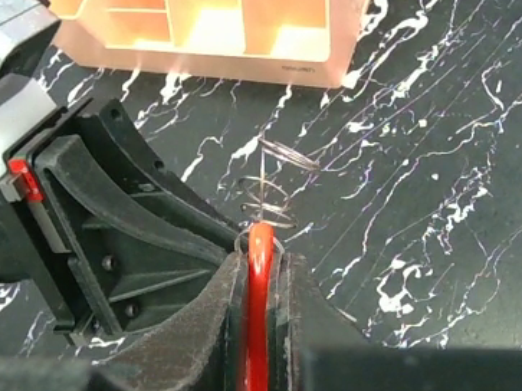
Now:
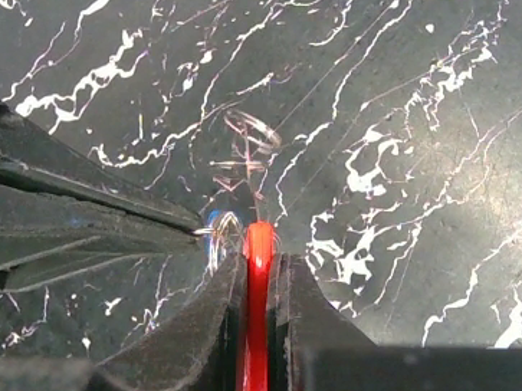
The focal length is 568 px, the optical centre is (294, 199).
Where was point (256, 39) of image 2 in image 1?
[299, 199]
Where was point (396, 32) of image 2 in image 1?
[408, 182]
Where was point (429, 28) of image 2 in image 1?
[434, 176]
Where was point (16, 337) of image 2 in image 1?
out of view
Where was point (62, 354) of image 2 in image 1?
out of view
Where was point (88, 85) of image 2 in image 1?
hidden
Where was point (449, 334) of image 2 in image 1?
out of view
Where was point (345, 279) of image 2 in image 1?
out of view
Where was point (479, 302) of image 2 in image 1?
out of view
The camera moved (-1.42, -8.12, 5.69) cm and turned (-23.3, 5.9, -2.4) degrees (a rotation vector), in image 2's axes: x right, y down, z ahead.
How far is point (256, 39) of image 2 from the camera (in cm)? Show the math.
In image 1: (299, 199)
Lens distortion: small
With the camera's turn undone = (299, 199) rotated by (23.3, -5.9, 2.4) degrees = (243, -47)
Parallax in y = -47 − 39 = -86 px
Pixels from centre = -47 − 199 = -246 px
Depth = (focal length × move down − pixels from centre × move ahead) / parallax = (568 × (-8.12) − (-246) × 5.69) / (-86) = (-4612.16 − (-1399.74)) / (-86) = -3212.42 / (-86) = 37.4 cm
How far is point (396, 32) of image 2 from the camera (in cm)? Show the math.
In image 1: (408, 182)
Lens distortion: small
With the camera's turn undone = (408, 182) rotated by (23.3, -5.9, 2.4) degrees = (362, -60)
Parallax in y = -60 − 32 = -92 px
Pixels from centre = -60 − 199 = -259 px
Depth = (focal length × move down − pixels from centre × move ahead) / parallax = (568 × (-8.12) − (-259) × 5.69) / (-92) = (-4612.16 − (-1473.71)) / (-92) = -3138.45 / (-92) = 34.1 cm
